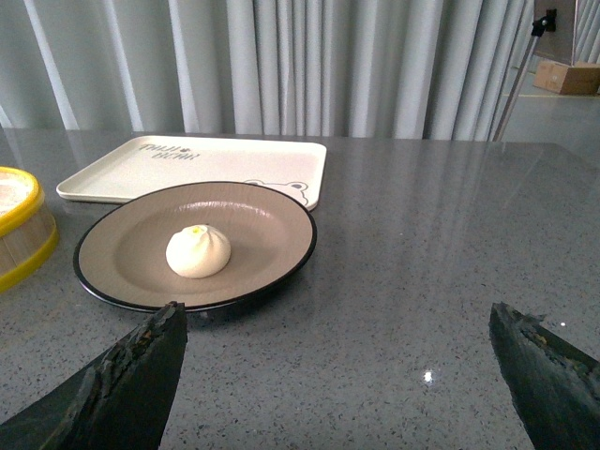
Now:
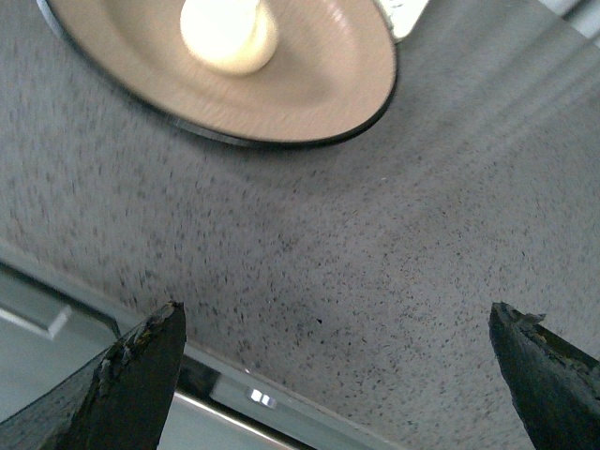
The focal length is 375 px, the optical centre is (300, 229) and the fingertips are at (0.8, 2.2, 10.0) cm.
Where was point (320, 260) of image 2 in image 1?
[324, 362]
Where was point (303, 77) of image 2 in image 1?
[256, 255]
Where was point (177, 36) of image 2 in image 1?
[169, 271]
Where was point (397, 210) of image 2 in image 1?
[367, 303]
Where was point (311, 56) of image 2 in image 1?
[257, 242]
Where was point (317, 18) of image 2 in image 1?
[251, 220]
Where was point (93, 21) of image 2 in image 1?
[110, 281]
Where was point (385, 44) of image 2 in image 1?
[299, 210]
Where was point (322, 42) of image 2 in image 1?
[260, 231]
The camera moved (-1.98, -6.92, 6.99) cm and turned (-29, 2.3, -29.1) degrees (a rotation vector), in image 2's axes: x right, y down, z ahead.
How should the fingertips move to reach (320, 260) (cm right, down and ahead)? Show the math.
Match in image 1: (324, 362)
Lens distortion: small
With the camera's turn undone = (324, 362) rotated by (29, -2.3, 29.1) degrees = (291, 166)
Disparity in y = 166 - 260 = -94 px
Pixels from centre = 166 - 229 = -63 px
Depth = (focal length · move down - pixels from centre · move ahead) / disparity = (375 · (-6.92) - (-63) · 6.99) / (-94) = (-2595 - (-440.37)) / (-94) = -2154.63 / (-94) = 22.9 cm
Right of the camera = (x - centre x) · depth / focal length = (320 - 300) · 22.9 / 375 = 1.2 cm
Down from the camera = (y - centre y) · depth / focal length = (260 - 229) · 22.9 / 375 = 1.9 cm
From the fingertips = (right, down, depth) - fingertips = (1.2, 1.9, 22.9) - (0.8, 2.2, 10.0) = (0.4, -0.3, 12.9) cm
Would the fingertips close on that exact spot? no
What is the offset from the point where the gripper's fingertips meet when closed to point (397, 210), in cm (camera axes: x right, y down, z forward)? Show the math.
Match in image 1: (367, 303)
Lens distortion: small
With the camera's turn undone = (367, 303) rotated by (29, -2.3, 29.1) degrees = (356, 137)
Disparity in y = 137 - 210 = -73 px
Pixels from centre = 137 - 229 = -92 px
Depth = (focal length · move down - pixels from centre · move ahead) / disparity = (375 · (-6.92) - (-92) · 6.99) / (-73) = (-2595 - (-643.08)) / (-73) = -1951.92 / (-73) = 26.7 cm
Right of the camera = (x - centre x) · depth / focal length = (397 - 300) · 26.7 / 375 = 6.9 cm
Down from the camera = (y - centre y) · depth / focal length = (210 - 229) · 26.7 / 375 = -1.4 cm
From the fingertips = (right, down, depth) - fingertips = (6.9, -1.4, 26.7) - (0.8, 2.2, 10.0) = (6.1, -3.6, 16.7) cm
Would the fingertips close on that exact spot? no
